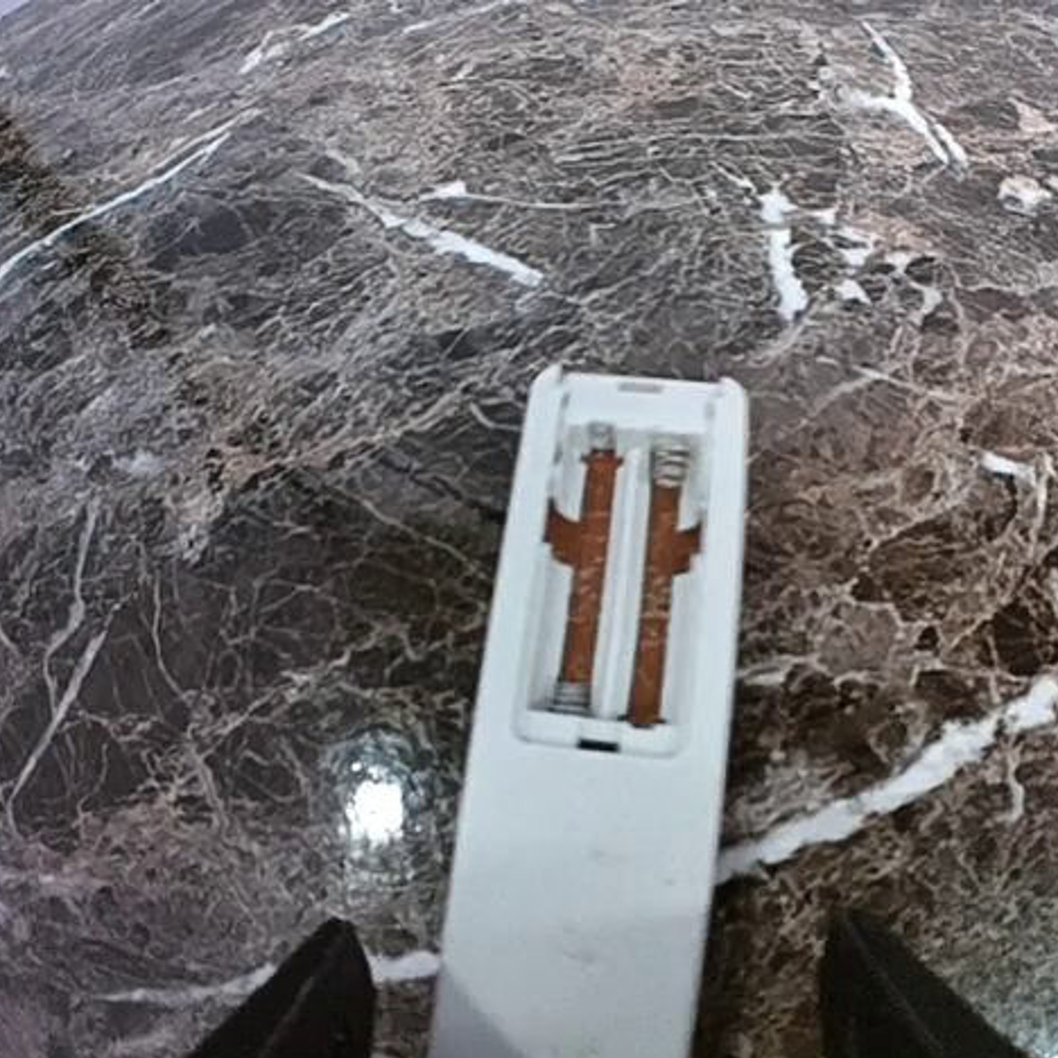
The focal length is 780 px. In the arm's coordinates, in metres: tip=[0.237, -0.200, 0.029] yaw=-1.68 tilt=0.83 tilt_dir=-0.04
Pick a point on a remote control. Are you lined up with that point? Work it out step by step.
Remote control: at (588, 862)
Going straight down, the gripper lands at: (598, 955)
Offset right in the image ~ 0.000 m
Offset up in the image ~ 0.013 m
Image right, in the arm's axes = (cos(yaw), sin(yaw)) = (cos(-1.68), sin(-1.68)) = (-0.109, -0.994)
Image up, in the arm's axes = (-sin(yaw), cos(yaw)) = (0.994, -0.109)
Move = offset right * image right + offset up * image up = 0.000 * (-0.109, -0.994) + 0.013 * (0.994, -0.109) = (0.013, -0.001) m
Goal = tip + move = (0.237, -0.200) + (0.013, -0.001) = (0.250, -0.201) m
Distance to move = sqrt(0.013**2 + (-0.001)**2) = 0.013 m
Lined up (within 0.02 m)? 0.013 < 0.02, so yes
